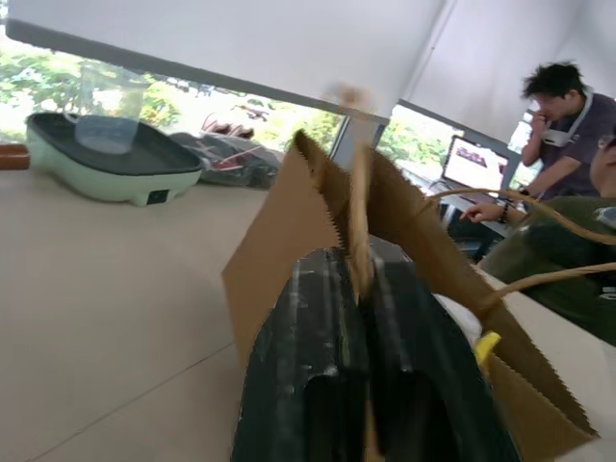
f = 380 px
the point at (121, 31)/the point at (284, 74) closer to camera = point at (121, 31)
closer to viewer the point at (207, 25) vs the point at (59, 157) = point at (59, 157)
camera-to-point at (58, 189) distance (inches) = 16.8
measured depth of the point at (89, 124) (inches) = 18.7
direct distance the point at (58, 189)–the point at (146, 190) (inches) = 3.7
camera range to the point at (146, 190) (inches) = 17.9
